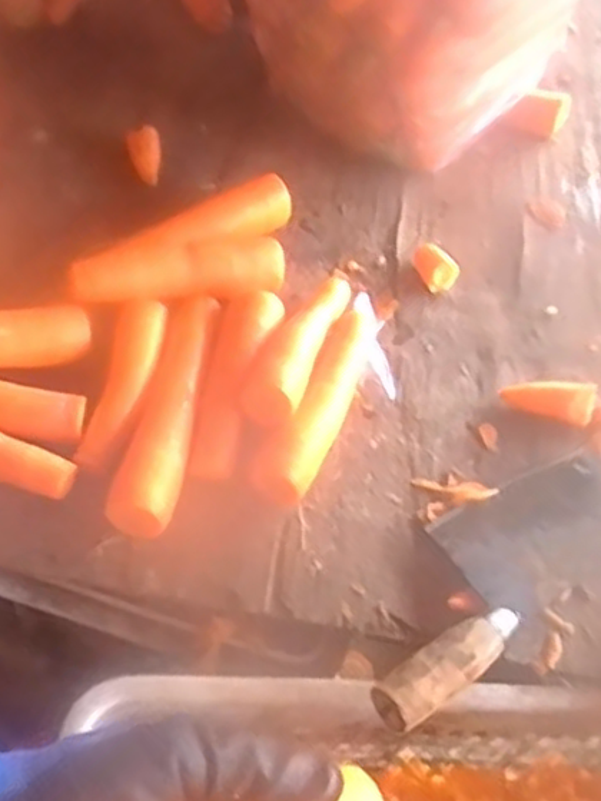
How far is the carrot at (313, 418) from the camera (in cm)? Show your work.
Opposite edges: (367, 316), (268, 498)
Physical size ≈ 14.8 cm
Size in the image = √((367 - 268)² + (498 - 316)²) = 207 px
Focal length ≈ 860 px
Distance = focal length × physical size / size in the image = 860 × 14.8 / 207 = 61.5 cm
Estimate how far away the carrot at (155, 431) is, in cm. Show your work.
Opposite edges: (212, 298), (129, 535)
Physical size ≈ 17.6 cm
Size in the image = √((212 - 129)² + (535 - 298)²) = 251 px
Distance = focal length × physical size / size in the image = 860 × 17.6 / 251 = 60.3 cm
